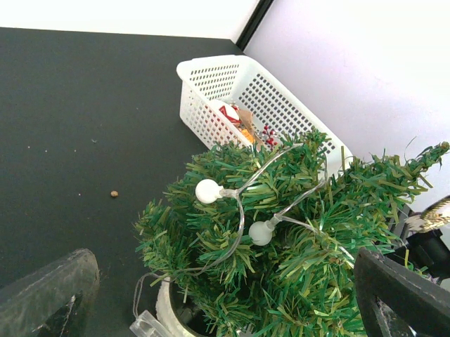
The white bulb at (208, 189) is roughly 1.5 cm across.
